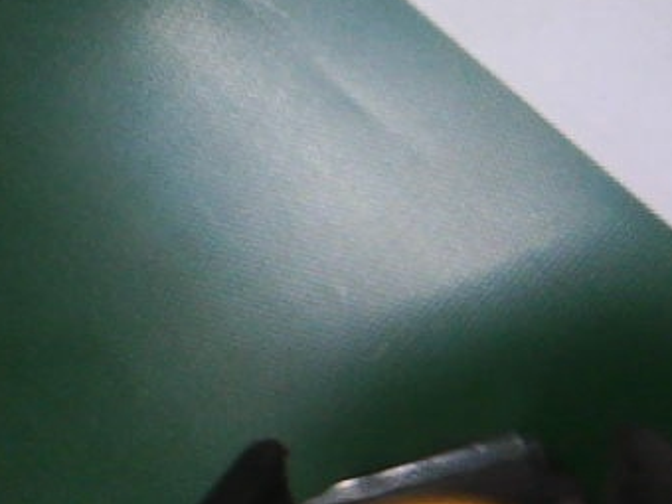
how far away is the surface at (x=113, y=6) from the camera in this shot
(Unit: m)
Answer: Approx. 0.174 m
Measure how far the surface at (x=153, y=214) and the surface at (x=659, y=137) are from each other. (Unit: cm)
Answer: Approx. 12.3 cm
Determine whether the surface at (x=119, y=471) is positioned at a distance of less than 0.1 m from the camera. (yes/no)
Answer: No
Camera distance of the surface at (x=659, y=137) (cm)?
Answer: Approx. 22.6 cm
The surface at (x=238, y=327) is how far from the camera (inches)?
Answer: Approx. 6.5 in
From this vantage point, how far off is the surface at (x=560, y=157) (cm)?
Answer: Approx. 15.8 cm
